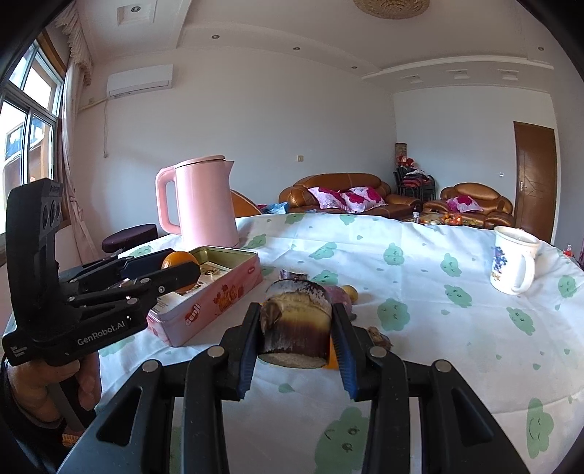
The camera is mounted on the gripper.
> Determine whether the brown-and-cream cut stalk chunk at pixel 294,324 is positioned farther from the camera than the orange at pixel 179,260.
no
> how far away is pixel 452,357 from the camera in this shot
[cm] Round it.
17 cm
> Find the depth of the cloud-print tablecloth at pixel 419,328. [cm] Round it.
22 cm
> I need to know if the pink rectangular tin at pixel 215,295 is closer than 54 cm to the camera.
yes
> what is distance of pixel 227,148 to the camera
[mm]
2394 mm
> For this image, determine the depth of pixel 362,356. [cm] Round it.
7 cm
